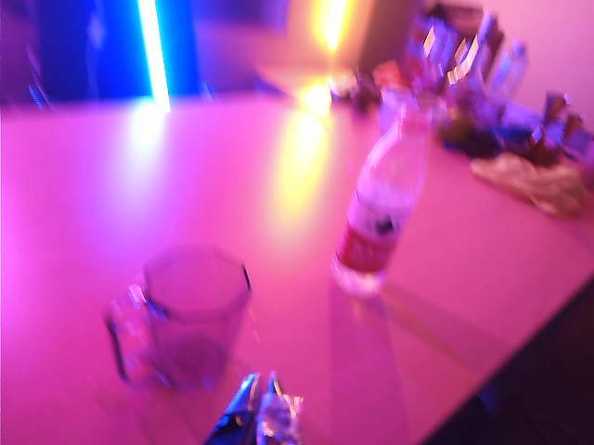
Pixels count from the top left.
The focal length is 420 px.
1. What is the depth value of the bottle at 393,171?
16.8 inches.
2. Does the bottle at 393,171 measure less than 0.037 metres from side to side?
No.
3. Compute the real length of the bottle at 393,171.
8.7 inches.
